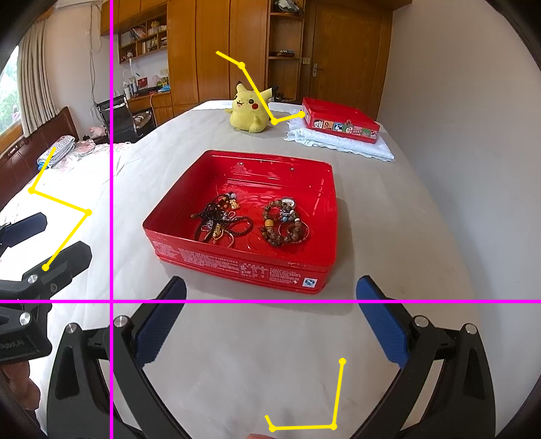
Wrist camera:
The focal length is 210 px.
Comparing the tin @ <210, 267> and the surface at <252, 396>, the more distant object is the tin @ <210, 267>.
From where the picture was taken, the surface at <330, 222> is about 27.7 cm away.
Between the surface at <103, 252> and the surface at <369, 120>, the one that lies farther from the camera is the surface at <369, 120>.
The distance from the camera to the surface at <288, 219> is 31.6 cm.
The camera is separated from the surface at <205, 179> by 39.1 cm.
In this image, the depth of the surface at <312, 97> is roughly 217.7 cm.
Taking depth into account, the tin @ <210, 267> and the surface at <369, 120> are 68.9 cm apart.
